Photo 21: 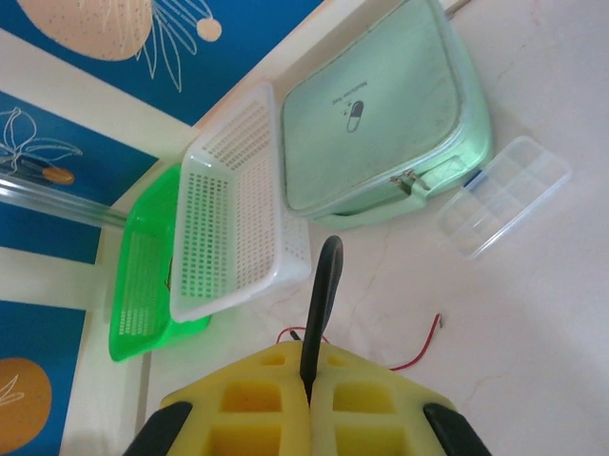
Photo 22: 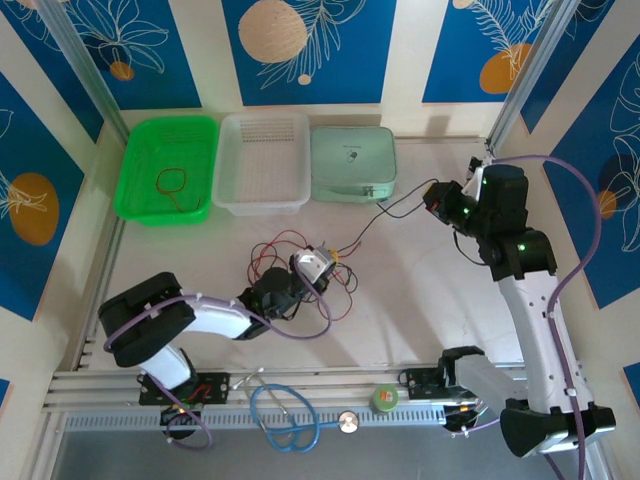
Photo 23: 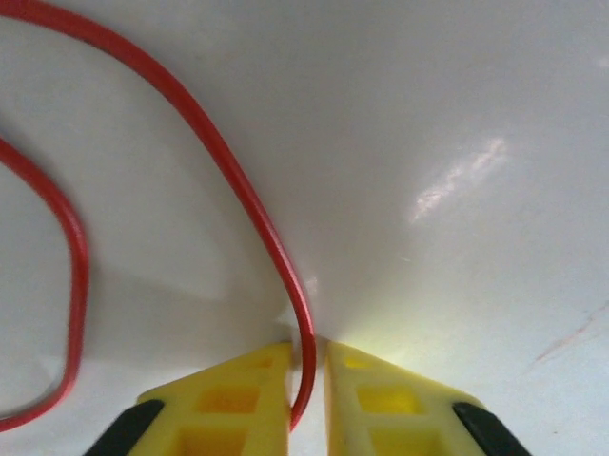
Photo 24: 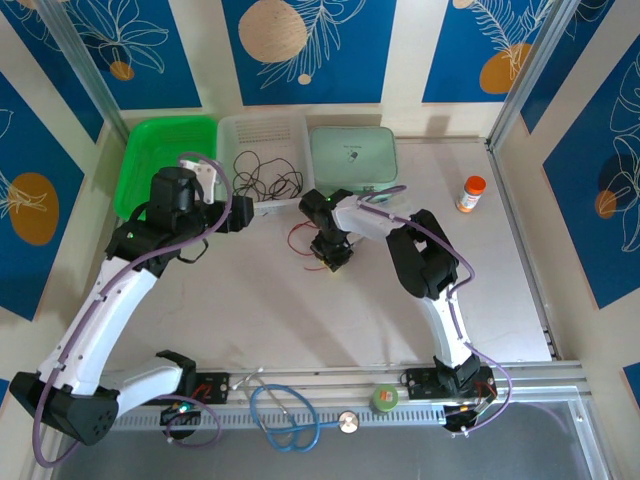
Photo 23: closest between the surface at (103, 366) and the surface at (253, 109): The surface at (253, 109)
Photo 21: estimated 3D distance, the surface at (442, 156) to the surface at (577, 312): 18.1 cm
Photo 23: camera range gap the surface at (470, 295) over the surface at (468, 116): 2.1 cm
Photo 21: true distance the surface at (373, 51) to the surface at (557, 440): 43.5 cm
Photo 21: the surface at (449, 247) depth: 41.3 cm
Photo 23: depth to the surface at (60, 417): 10.5 cm
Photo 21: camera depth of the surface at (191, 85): 61.4 cm
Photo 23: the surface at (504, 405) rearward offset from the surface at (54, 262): 2.7 cm
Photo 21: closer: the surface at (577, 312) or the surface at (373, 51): The surface at (577, 312)
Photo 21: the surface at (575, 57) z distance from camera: 37.6 cm
